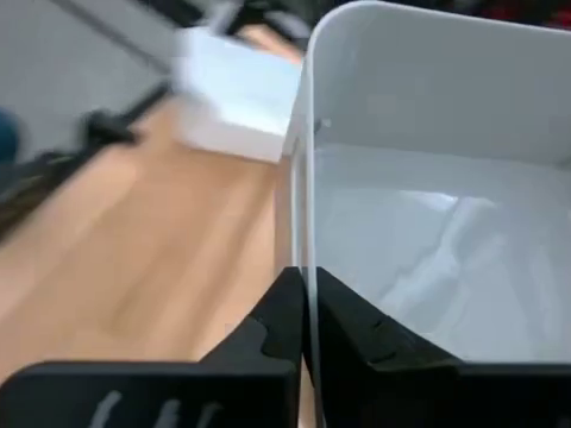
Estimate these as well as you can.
How much extra distance from the camera does the spot at (205,193) have compared with the spot at (205,289)?
=> Around 72 millimetres
How far does the camera sit from the spot at (452,278)?
=> Around 192 millimetres
Which of the spot at (39,246) and the spot at (263,151) is at the greater distance from the camera?
=> The spot at (263,151)
What distance is the spot at (462,337) from the camera at?
=> Around 183 millimetres
What's the range from the camera to the spot at (493,296)?
=> Around 194 millimetres
Distance of the spot at (205,289) relative to the spot at (205,193)?
=> Around 121 millimetres
